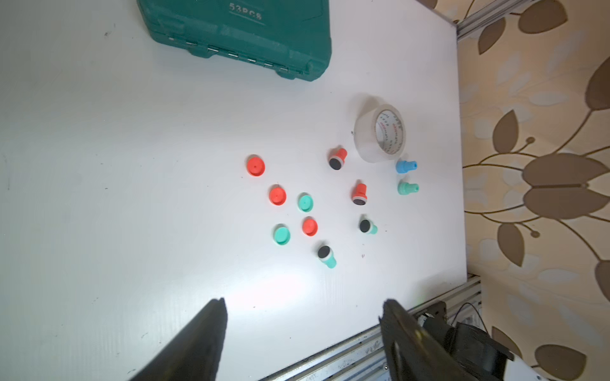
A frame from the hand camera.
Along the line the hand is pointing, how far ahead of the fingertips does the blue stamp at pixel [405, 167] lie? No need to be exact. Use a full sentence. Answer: The forward distance from the fingertips along the gripper's axis to the blue stamp at pixel [405, 167] is 368 mm.
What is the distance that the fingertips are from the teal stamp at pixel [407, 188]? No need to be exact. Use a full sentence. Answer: The gap from the gripper tips to the teal stamp at pixel [407, 188] is around 430 mm.
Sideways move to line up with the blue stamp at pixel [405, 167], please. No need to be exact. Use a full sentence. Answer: Centering the tool tip on the blue stamp at pixel [405, 167] calls for a sideways translation of 219 mm to the right.
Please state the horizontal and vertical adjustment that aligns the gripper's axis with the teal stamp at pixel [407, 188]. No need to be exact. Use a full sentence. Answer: To line the gripper up with the teal stamp at pixel [407, 188] in its own frame, it should move 223 mm to the right and 116 mm down.
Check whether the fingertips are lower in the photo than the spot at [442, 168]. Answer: Yes.
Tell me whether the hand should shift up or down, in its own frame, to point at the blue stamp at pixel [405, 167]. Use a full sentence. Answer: In the tool frame, the vertical direction toward the blue stamp at pixel [405, 167] is down.
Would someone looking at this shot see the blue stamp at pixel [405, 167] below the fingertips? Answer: No.
